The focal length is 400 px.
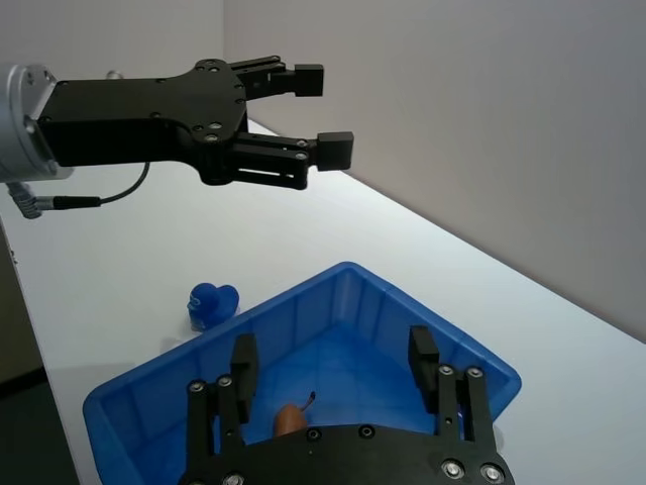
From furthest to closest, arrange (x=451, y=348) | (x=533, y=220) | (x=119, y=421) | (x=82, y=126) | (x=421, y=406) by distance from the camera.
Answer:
(x=533, y=220) → (x=421, y=406) → (x=451, y=348) → (x=119, y=421) → (x=82, y=126)

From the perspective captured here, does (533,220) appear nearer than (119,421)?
No

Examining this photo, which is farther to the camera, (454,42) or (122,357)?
(454,42)

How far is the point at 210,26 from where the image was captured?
0.841 m

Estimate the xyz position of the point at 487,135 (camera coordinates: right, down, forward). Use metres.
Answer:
(0.211, -0.136, 0.503)

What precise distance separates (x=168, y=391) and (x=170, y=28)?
2.517ft

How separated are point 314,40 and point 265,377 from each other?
57.5 cm

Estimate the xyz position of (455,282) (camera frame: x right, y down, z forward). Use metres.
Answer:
(0.165, 0.048, 0.488)

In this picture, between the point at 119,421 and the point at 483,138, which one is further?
the point at 483,138

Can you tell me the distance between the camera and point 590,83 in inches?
15.85

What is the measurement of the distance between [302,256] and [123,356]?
23.0 cm

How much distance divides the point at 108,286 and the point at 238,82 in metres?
0.307

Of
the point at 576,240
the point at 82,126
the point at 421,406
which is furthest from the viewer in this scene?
the point at 576,240

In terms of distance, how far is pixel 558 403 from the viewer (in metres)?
0.356

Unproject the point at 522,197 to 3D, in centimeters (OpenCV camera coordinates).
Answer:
(25.1, -5.7, 49.3)

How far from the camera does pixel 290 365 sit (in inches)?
14.02

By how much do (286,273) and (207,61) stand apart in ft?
0.924

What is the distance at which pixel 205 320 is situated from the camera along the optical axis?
373mm

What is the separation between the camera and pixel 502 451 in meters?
0.313

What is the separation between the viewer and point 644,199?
0.398 metres

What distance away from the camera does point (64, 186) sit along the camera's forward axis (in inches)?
24.52

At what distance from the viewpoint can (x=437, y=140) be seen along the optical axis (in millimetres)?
561

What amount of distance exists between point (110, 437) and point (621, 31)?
20.83 inches
